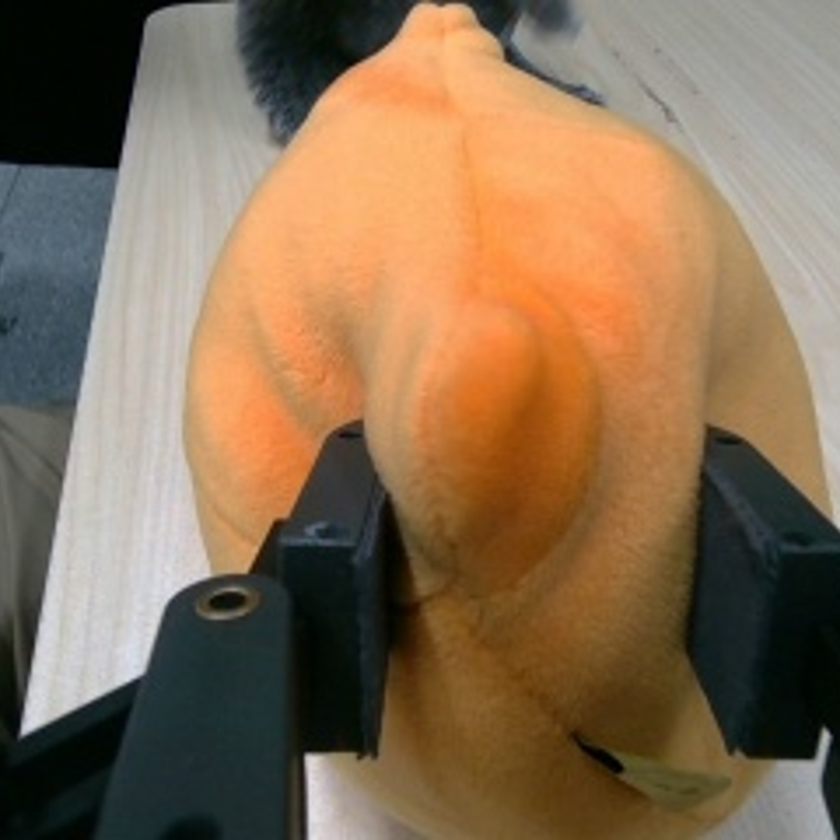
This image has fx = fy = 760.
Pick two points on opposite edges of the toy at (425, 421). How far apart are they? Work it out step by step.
True size ≈ 10.2 cm
Endpoints: (187, 421), (813, 421)
Apparent size = 813 - 187 = 626 px
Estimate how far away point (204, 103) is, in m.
0.38
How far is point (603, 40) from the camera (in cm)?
44.5
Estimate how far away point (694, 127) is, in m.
0.37
